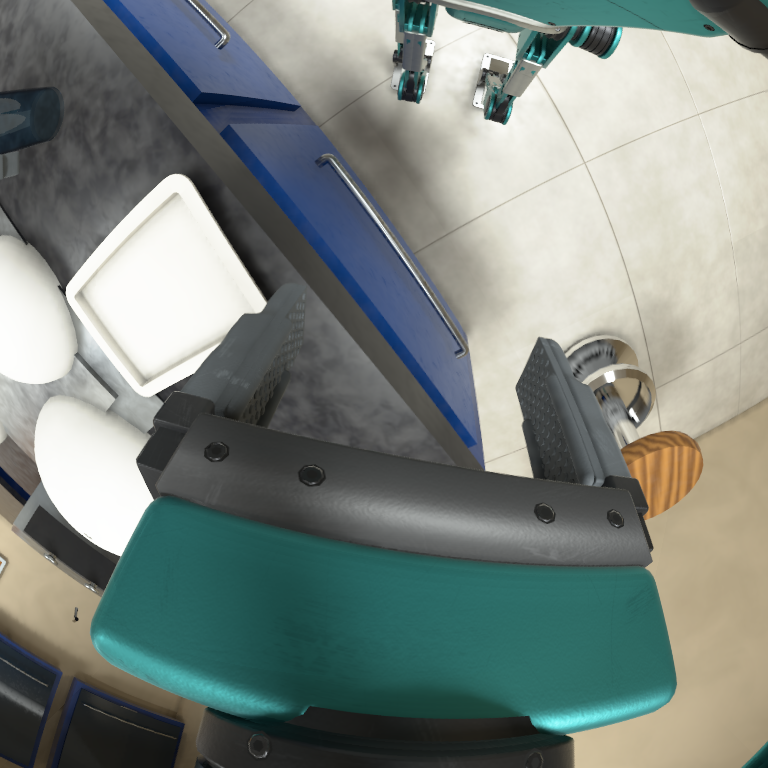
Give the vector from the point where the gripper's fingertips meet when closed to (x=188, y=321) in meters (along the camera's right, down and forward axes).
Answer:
(-0.317, -0.078, 0.370)

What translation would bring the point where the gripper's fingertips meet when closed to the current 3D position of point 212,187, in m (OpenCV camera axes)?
(-0.234, -0.233, 0.248)

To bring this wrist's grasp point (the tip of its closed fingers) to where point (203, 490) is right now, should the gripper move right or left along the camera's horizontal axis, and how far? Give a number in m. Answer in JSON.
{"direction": "left", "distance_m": 0.044}

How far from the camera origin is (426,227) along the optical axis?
129.3 cm

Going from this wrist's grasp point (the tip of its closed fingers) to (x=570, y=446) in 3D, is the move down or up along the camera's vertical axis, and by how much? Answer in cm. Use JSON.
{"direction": "down", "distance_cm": 3.7}

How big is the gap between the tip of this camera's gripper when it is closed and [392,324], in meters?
0.600

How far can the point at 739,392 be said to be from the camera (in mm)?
1521

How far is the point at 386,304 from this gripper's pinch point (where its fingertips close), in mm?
630

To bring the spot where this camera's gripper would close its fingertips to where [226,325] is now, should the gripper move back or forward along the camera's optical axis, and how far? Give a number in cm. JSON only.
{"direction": "forward", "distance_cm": 36.9}

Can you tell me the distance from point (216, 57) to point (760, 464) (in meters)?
2.913

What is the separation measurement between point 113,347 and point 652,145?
5.729ft

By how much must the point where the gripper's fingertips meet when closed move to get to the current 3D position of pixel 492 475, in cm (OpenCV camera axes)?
(0.7, 3.6, -8.3)

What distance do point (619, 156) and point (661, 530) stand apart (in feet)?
6.121

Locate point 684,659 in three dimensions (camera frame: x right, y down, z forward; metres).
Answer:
(1.409, 1.292, 1.003)

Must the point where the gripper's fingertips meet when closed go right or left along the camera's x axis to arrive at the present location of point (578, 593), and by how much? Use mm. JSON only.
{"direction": "right", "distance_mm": 18}

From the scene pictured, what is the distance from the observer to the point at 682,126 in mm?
857

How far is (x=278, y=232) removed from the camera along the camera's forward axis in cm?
46.5

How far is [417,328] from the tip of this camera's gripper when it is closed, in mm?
736

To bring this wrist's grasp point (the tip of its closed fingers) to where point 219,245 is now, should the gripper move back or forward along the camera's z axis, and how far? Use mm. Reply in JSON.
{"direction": "forward", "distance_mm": 268}

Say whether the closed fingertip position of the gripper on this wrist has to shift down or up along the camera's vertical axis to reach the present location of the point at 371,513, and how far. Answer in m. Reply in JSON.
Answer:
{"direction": "down", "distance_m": 0.040}
